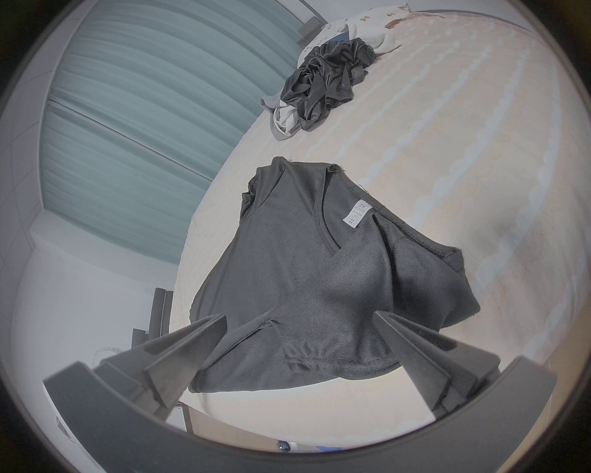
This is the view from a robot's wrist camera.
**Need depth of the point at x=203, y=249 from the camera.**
592 mm

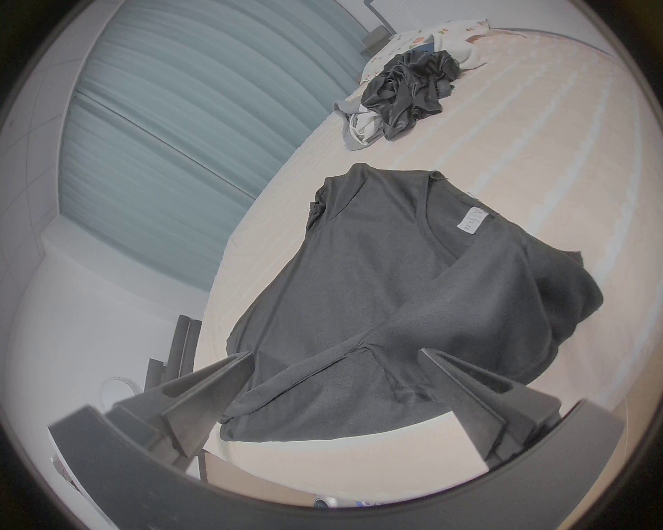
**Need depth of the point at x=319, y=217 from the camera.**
363 mm

